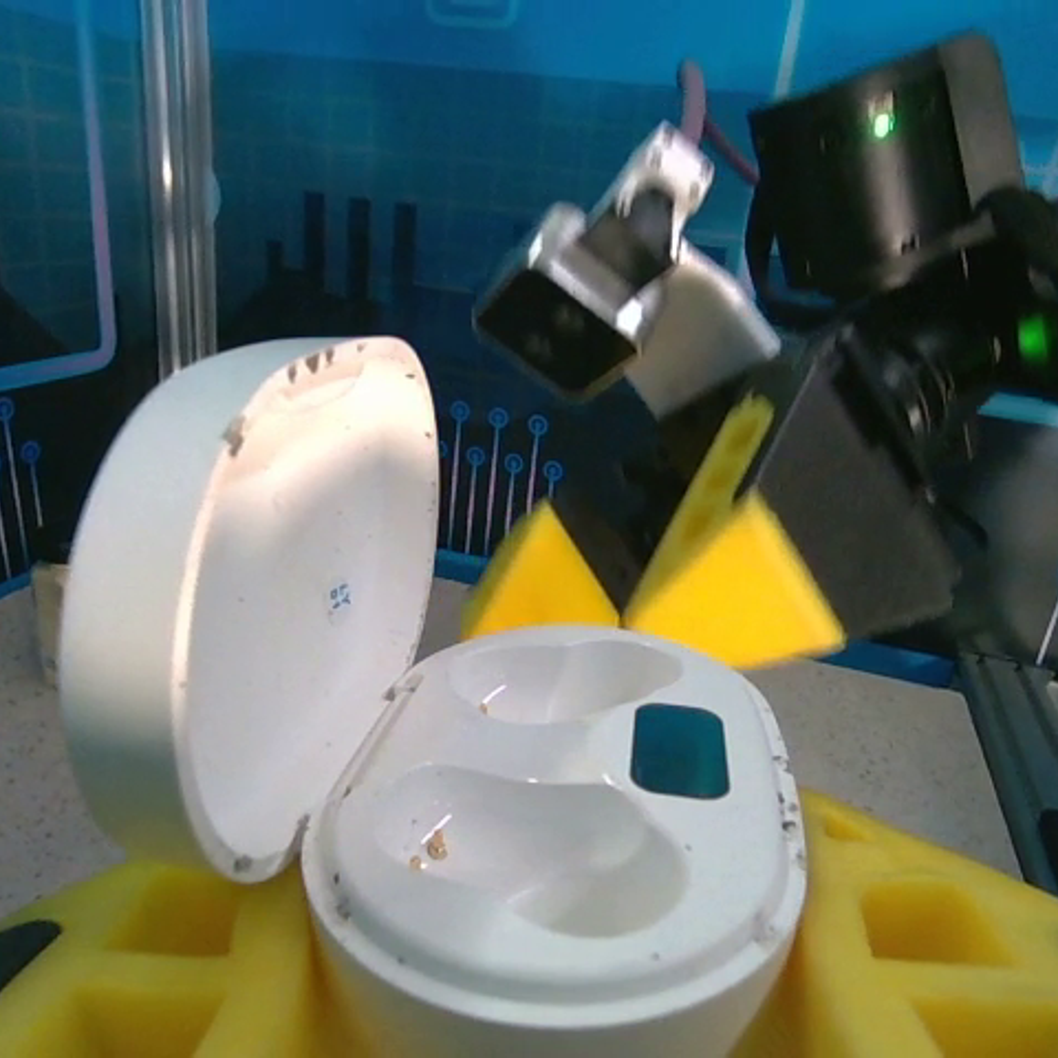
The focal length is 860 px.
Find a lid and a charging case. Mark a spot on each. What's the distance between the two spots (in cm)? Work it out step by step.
Lid: pixel (252, 563), depth ~ 7.3 cm
Charging case: pixel (541, 825), depth ~ 6.6 cm
Difference in the image plane ~ 3.2 cm
Depth difference = 7.3 - 6.6 = 0.7 cm
Distance = sqrt(difference in the image plane**2 + depth difference**2) = sqrt(3.2**2 + 0.7**2) = 3.3 cm
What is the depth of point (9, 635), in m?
0.59
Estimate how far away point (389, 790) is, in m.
0.07
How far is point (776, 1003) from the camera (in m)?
0.06
